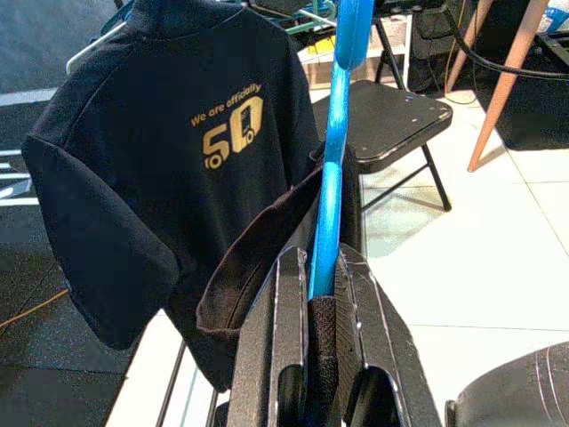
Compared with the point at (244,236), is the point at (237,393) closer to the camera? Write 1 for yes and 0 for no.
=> 1
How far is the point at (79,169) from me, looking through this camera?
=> Approximately 33 cm.
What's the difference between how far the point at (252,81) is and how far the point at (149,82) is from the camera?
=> Approximately 13 cm.
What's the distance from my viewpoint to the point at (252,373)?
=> Approximately 6 cm.
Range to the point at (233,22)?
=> Approximately 44 cm.
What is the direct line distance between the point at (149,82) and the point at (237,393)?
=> Approximately 37 cm.
